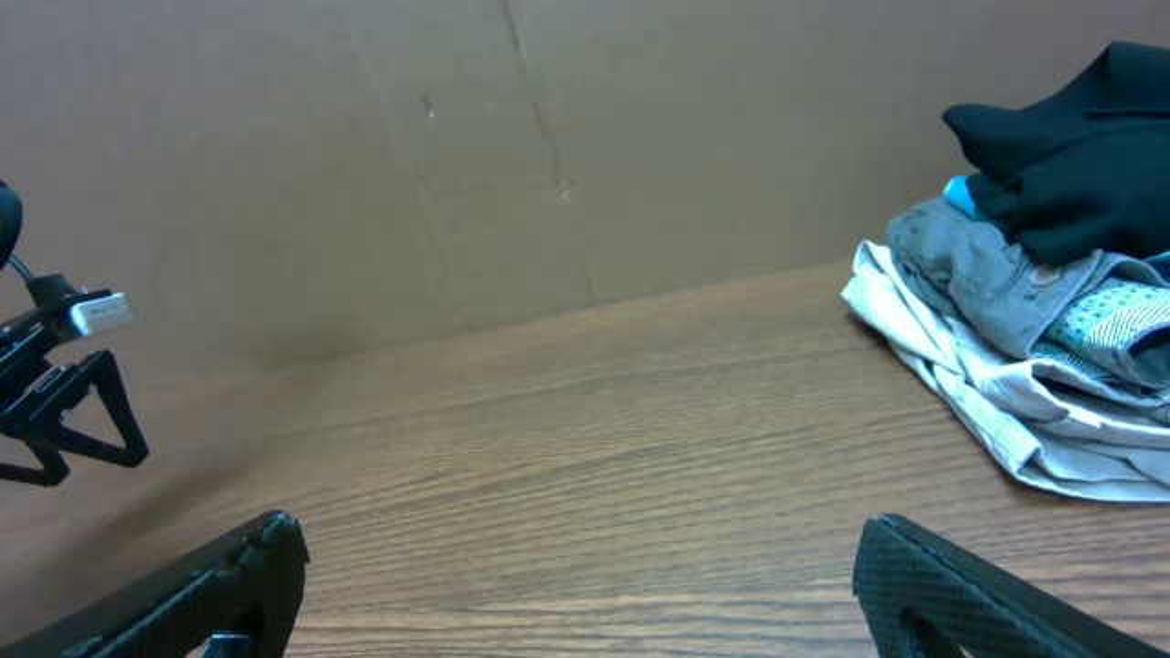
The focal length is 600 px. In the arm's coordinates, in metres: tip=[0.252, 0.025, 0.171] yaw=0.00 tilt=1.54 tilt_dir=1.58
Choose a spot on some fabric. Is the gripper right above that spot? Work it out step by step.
Fabric: at (1070, 154)
Spot straight below the gripper: below the image
Error right in the image ≈ 0.281 m
Error up in the image ≈ 0.286 m
Image right, in the arm's axes = (cos(yaw), sin(yaw)) = (cos(0.00), sin(0.00)) = (1.000, 0.000)
Image up, in the arm's axes = (-sin(yaw), cos(yaw)) = (0.000, 1.000)
Move = error right * image right + error up * image up = 0.281 * (1.000, 0.000) + 0.286 * (0.000, 1.000) = (0.281, 0.286) m
New position = tip + move = (0.252, 0.025) + (0.281, 0.286) = (0.533, 0.311) m
Length of the move = sqrt(0.281^2 + 0.286^2) = 0.401 m
Lined up (within 0.02 m)? 0.401 >= 0.02, so no
